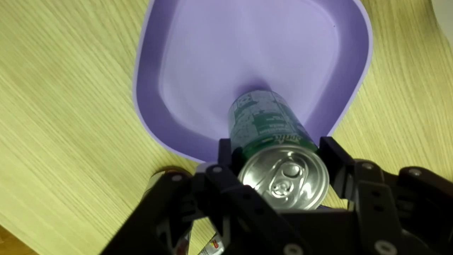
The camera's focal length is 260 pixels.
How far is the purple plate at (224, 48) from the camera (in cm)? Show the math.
True size ≈ 19.2 cm
Edge pixels: (133, 80), (362, 80)
Apparent size = 362 − 133 = 229 px
Distance from the camera = focal length × true size ÷ apparent size = 260 × 19.2 ÷ 229 = 21.8 cm
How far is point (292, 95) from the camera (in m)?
0.254
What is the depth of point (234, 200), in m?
0.091
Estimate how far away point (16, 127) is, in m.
0.268
